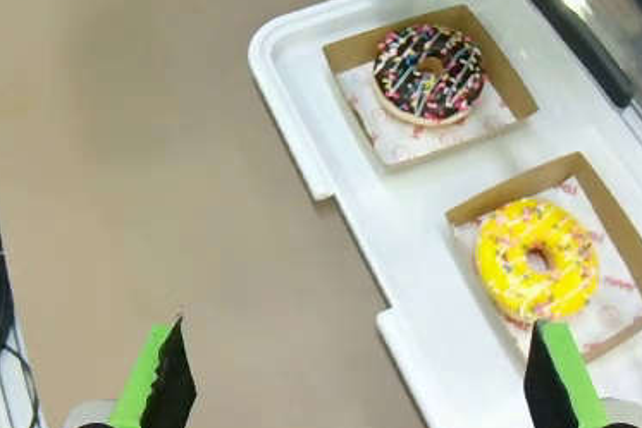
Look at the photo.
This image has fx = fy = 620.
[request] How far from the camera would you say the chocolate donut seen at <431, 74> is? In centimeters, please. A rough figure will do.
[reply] 51
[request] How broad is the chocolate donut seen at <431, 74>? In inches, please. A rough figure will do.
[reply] 4
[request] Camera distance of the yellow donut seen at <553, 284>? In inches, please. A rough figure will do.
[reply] 16
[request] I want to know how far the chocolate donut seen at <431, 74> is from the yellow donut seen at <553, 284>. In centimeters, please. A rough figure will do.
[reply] 20
